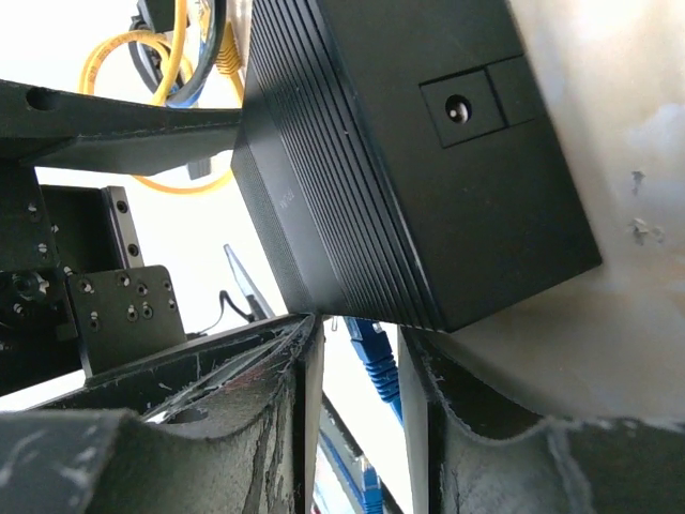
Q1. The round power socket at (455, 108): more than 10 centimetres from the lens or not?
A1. no

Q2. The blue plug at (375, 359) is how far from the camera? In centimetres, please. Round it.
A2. about 14 centimetres

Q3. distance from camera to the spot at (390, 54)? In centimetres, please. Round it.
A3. about 6 centimetres

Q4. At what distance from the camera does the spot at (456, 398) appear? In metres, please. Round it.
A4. about 0.08 metres

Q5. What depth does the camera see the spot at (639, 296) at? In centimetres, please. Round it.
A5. about 6 centimetres

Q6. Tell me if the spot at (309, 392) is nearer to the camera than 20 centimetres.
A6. yes

